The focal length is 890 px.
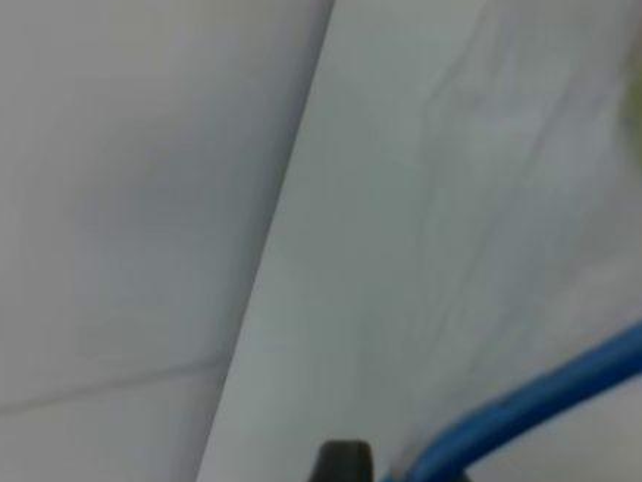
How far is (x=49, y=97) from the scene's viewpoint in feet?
1.042

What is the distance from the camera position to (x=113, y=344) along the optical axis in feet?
1.281

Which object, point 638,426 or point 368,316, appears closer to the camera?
point 638,426

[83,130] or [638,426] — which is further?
[83,130]

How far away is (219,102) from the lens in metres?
0.363

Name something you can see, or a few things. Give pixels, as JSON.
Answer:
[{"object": "blue zipper strip", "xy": [591, 363]}]

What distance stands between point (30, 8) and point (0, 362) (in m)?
0.139

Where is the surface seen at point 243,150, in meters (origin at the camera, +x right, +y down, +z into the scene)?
(-0.033, -0.038, 0.379)

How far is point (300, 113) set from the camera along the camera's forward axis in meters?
0.351

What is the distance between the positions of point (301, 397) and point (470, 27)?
158 mm

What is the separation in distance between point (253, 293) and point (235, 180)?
0.050 m

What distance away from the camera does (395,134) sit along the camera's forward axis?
30.8 centimetres

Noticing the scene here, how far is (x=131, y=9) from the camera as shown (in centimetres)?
32.2

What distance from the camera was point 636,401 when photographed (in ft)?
0.774

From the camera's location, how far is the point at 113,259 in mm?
369

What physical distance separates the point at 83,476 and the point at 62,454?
2.2 centimetres

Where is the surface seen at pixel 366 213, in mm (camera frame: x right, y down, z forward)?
(16, -10, 320)
